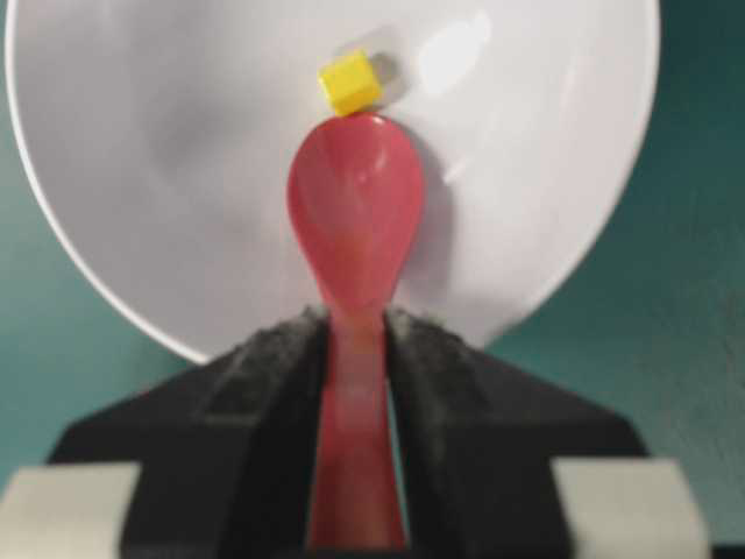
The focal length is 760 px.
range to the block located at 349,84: 20 centimeters
